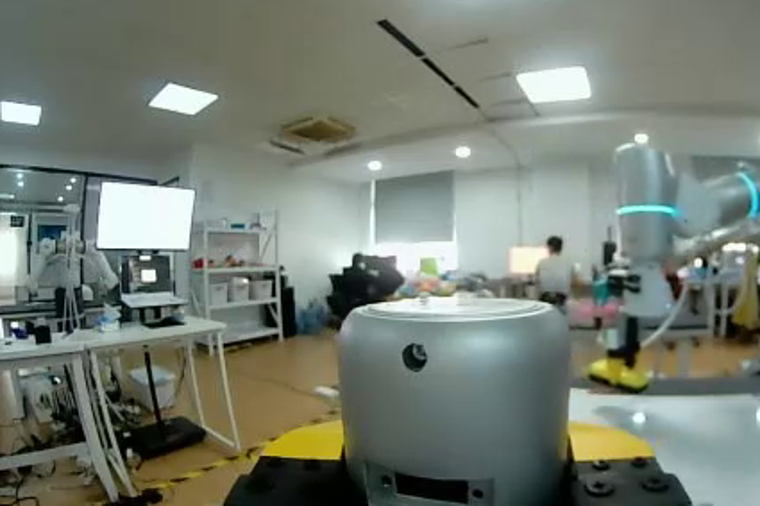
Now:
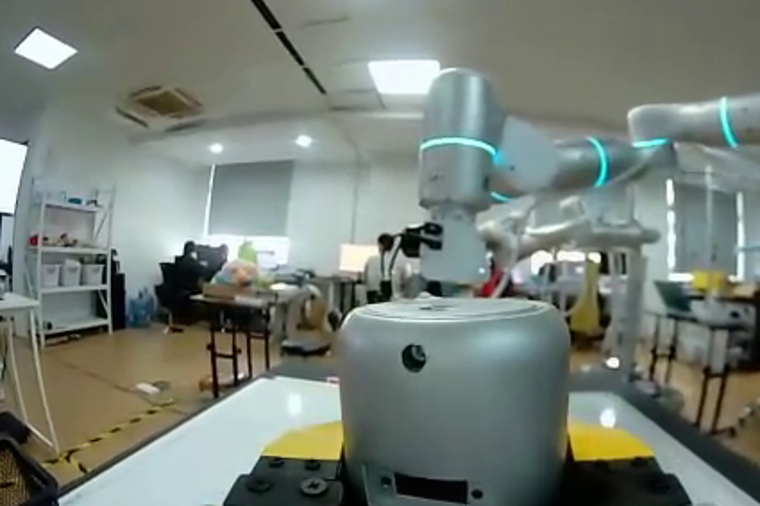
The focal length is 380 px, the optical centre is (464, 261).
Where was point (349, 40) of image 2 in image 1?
[493, 58]
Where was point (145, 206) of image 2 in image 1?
[310, 224]
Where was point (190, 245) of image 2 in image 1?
[358, 257]
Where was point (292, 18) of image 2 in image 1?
[433, 45]
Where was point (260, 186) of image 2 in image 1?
[422, 197]
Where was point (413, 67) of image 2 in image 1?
[562, 74]
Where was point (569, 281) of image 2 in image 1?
[730, 273]
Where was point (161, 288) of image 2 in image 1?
[332, 298]
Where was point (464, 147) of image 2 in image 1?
[651, 213]
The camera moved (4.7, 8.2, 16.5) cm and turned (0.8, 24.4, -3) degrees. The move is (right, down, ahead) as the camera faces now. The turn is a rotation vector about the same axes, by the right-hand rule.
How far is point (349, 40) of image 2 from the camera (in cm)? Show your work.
Same point in image 1: (493, 58)
Lens distortion: too large to triangulate
Estimated depth ≈ 244.6 cm
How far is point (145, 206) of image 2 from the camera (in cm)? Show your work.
Same point in image 1: (310, 224)
Lens distortion: too large to triangulate
Estimated depth ≈ 381.5 cm
